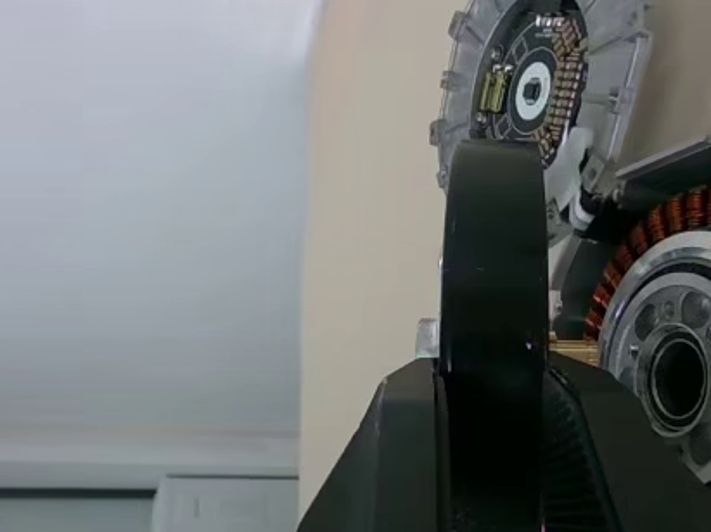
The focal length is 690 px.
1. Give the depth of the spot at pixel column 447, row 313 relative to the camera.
0.087 meters.
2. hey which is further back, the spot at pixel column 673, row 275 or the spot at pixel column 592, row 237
The spot at pixel column 592, row 237.
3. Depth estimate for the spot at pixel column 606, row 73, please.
0.163 meters.
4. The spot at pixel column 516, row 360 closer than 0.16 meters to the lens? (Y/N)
Y.
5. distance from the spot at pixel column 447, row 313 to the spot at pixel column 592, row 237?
0.088 meters.
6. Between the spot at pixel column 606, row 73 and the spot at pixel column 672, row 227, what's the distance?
0.045 meters.
